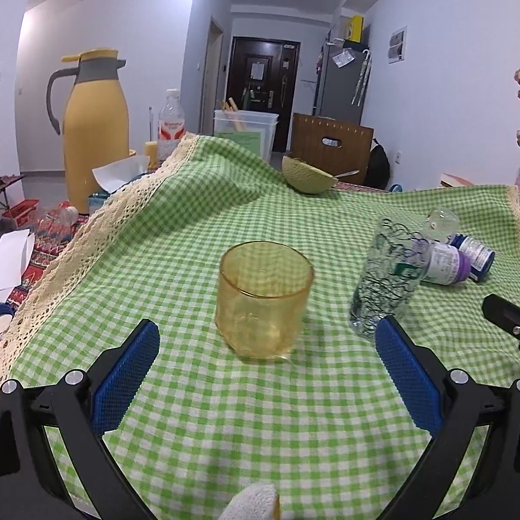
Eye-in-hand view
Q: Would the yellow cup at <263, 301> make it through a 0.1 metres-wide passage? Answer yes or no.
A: yes
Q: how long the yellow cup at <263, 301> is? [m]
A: 0.104
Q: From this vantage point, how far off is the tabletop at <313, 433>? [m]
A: 0.167
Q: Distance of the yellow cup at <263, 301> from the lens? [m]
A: 0.182
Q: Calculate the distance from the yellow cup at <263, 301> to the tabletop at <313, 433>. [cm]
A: 11.3
